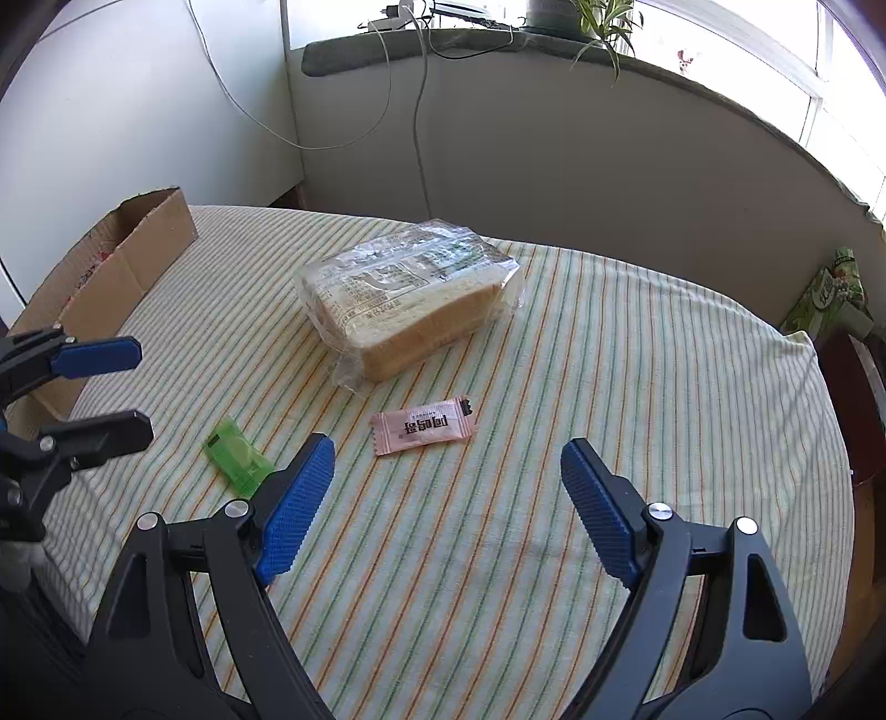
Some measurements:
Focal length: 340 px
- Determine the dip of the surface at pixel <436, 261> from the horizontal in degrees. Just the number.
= 10
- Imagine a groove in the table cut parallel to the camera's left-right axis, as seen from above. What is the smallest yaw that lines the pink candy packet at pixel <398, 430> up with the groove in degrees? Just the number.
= 12
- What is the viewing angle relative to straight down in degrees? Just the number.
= 36
